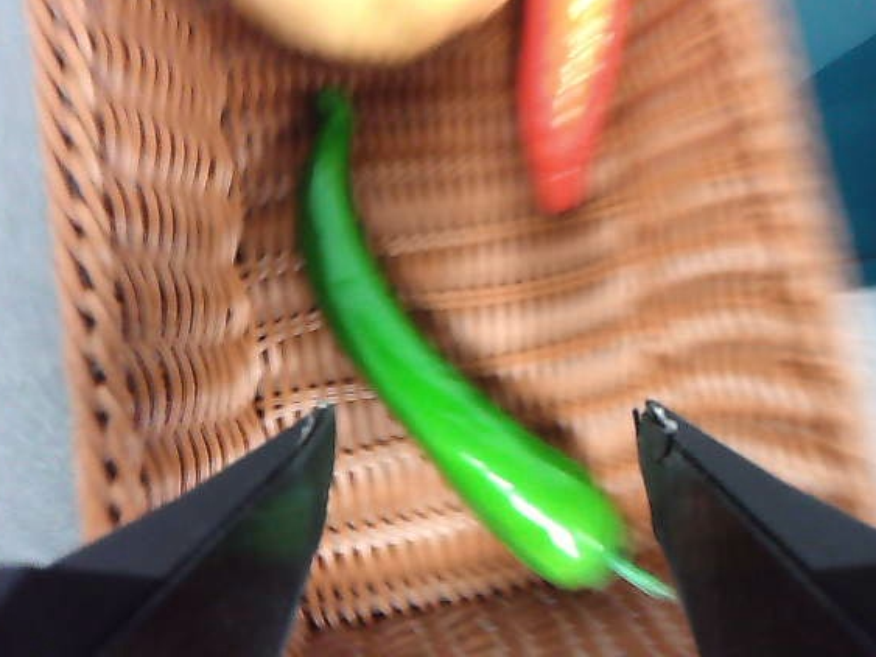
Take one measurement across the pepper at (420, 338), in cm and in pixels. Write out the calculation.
Actual size ≈ 14.4 cm
Endpoints: (308, 170), (587, 587)
Apparent size = sqrt((587 - 308)^2 + (587 - 170)^2) = 502 px
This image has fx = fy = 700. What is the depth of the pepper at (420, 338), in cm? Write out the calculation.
Distance from the camera = focal length * actual size / apparent size = 700 * 14.4 / 502 = 20.1 cm
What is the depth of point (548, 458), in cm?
19.7
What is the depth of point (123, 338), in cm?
16.5
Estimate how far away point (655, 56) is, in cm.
23.0
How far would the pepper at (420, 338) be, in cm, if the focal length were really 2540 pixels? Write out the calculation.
Distance from the camera = focal length * actual size / apparent size = 2540 * 14.4 / 502 = 72.9 cm
